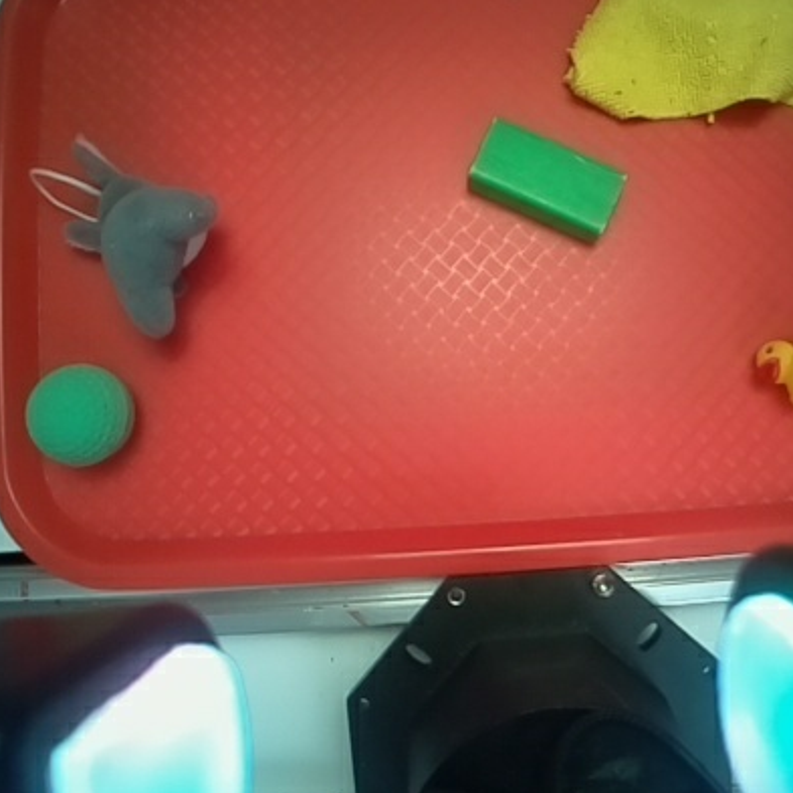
**Coming at the green block at [547, 178] from the side opposite the green ball at [81, 414]: is that the left or right in the camera image?
A: right
B: left**
A

**Which way would a fan aimed from the grey plush toy at [148, 239] at the green block at [547, 178] push the air, left or right as seen by the camera?
A: left
B: right**
B

**Scanning this image right to left, as in Arabic, would you reach the crumpled yellow cloth at [765, 27] after or before the centre?
A: after
B: before**
B

**Which way should the crumpled yellow cloth at [765, 27] slide to get farther from the centre of the photo, right or left?
A: left
B: right**
B

